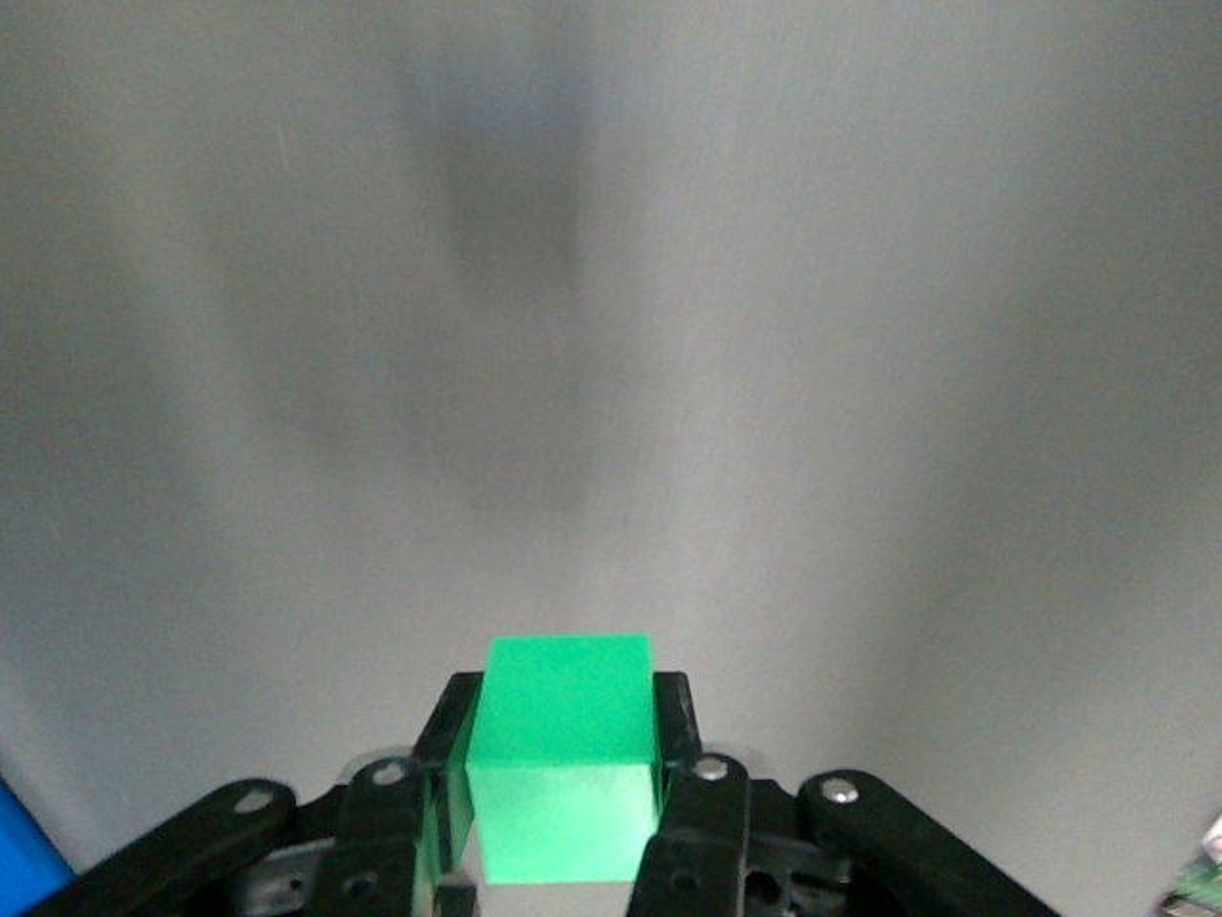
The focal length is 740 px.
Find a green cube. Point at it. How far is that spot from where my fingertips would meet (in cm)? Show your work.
Where the fingertips would meet: pixel (570, 746), depth ≈ 16.4 cm
Green cube: pixel (562, 759), depth ≈ 13.5 cm
Forward = object depth − fingertip depth = 13.5 − 16.4 = -2.9 cm
Right of the fingertips ≈ 0.0 cm
Down from the fingertips ≈ -0.9 cm
Distance = √(forward² + right² + down²) = √((-2.9)² + 0.0² + (-0.9)²) = 3.0 cm
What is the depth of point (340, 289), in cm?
23.3
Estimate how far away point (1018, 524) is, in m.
0.276
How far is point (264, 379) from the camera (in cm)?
25.1
